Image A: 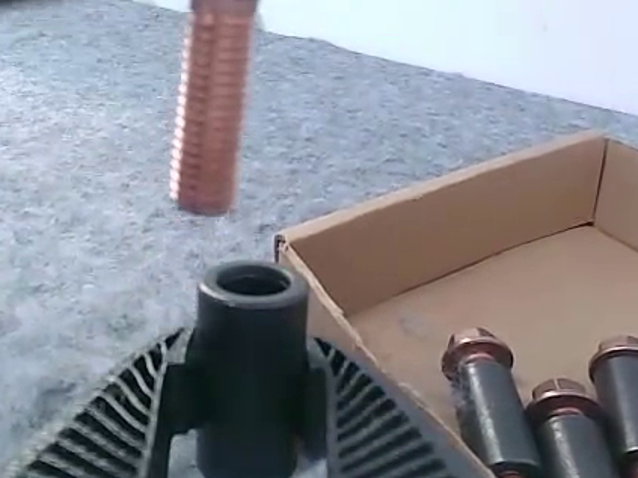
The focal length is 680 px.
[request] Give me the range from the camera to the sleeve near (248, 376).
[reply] 11.8cm.
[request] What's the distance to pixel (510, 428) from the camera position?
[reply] 18.2cm.
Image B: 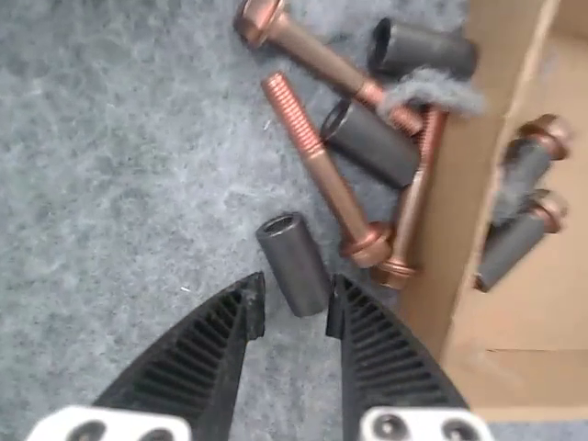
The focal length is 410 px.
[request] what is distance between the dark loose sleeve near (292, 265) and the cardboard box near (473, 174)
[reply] 6.9cm.
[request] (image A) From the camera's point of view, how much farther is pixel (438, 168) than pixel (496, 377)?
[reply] 13.5cm.
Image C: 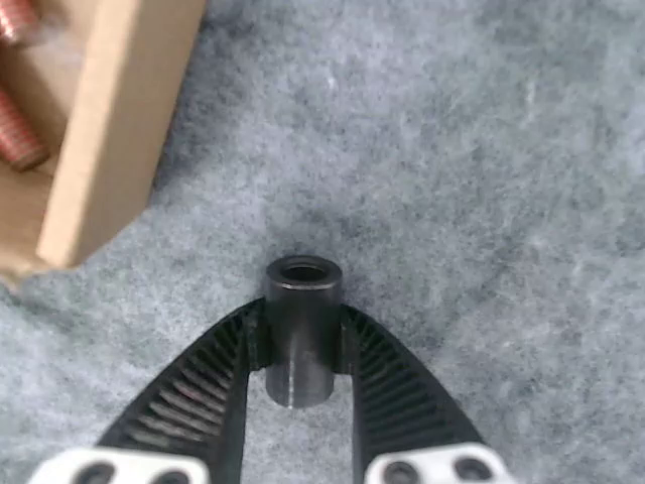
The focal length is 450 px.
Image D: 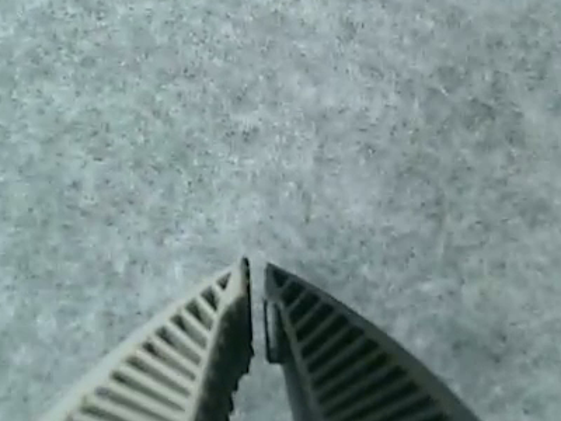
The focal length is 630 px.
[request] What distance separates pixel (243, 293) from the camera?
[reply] 12.1cm.
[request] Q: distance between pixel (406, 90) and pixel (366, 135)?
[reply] 1.6cm.
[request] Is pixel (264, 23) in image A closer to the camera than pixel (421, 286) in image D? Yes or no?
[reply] No.
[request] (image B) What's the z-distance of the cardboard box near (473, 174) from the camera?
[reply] 13.9cm.
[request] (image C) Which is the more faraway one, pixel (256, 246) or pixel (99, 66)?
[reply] Pixel (256, 246).
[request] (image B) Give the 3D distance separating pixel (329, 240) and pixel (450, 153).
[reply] 5.5cm.
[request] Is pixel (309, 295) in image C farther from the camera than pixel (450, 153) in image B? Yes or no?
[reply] No.
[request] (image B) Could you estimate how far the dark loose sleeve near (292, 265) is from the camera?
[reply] 14.6cm.
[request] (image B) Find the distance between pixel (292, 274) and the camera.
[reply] 14.7cm.
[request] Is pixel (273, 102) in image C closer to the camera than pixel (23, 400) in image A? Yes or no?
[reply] Yes.
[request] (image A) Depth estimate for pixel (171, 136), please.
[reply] 35.0cm.
